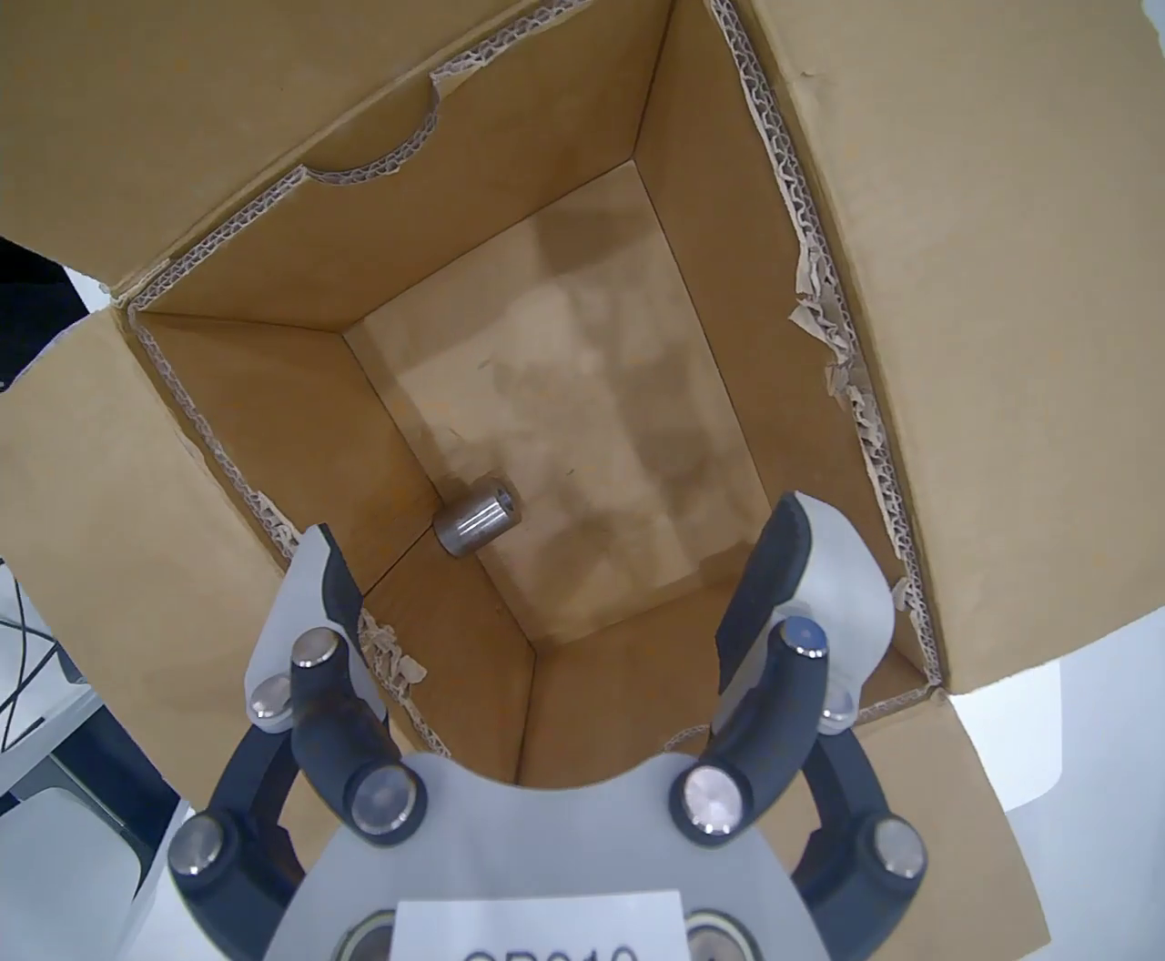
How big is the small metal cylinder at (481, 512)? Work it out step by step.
Physical span: about 6.4 cm
Opposite edges: (439, 541), (516, 490)
Span in the image = sqrt((516 - 439)^2 + (541 - 490)^2) = 92 px
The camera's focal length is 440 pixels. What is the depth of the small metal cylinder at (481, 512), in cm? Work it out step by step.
Distance from the camera = focal length * physical span / span in the image = 440 * 6.4 / 92 = 30.6 cm
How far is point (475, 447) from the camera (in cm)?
31.8
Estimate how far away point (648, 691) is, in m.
0.271
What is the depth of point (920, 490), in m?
0.163
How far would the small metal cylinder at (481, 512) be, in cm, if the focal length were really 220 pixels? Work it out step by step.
Distance from the camera = focal length * physical span / span in the image = 220 * 6.4 / 92 = 15.3 cm
